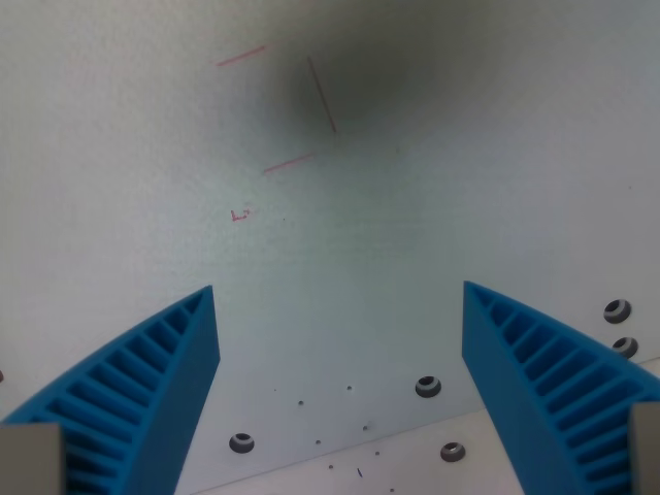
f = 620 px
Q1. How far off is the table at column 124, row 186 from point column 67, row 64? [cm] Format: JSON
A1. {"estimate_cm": 6}

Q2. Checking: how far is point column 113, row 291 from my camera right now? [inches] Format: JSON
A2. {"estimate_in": 13}

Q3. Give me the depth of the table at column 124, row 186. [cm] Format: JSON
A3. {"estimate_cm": 29}

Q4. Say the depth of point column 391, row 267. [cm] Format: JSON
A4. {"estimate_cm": 32}

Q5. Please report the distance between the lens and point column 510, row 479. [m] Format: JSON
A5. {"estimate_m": 0.38}

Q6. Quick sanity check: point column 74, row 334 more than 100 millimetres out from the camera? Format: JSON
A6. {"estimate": true}

